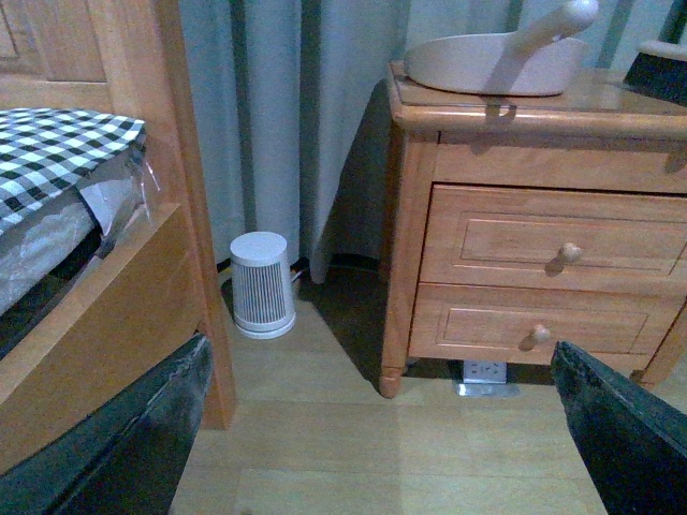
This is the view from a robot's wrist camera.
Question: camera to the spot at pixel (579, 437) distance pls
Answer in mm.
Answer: It's 91 mm away.

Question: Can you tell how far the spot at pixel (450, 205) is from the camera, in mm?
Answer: 552 mm or so.

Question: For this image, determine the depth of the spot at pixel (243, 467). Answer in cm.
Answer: Depth: 65.1 cm.

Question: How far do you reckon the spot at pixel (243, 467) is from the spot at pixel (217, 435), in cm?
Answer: Roughly 7.5 cm in a straight line.

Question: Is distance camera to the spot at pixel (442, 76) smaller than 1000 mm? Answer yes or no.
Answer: yes

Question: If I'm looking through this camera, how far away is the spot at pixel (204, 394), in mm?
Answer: Somewhere near 93 mm.

